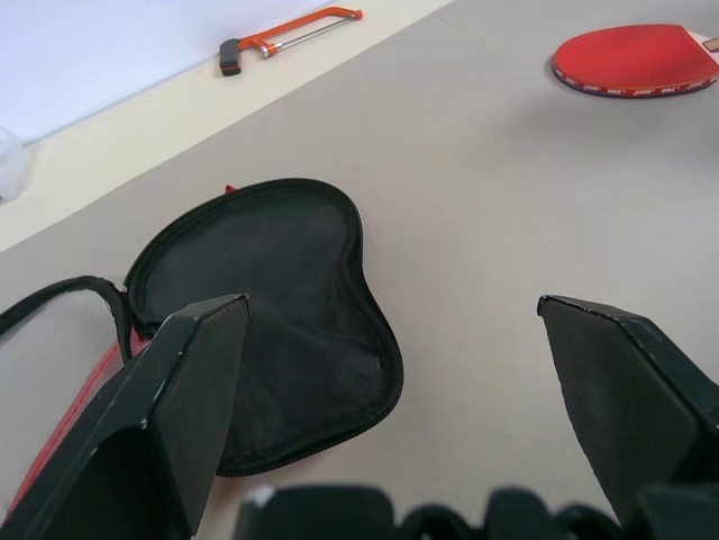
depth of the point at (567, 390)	3.6 in
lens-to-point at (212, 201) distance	13.6 in
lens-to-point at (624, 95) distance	15.2 in
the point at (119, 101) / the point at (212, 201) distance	15.7 in
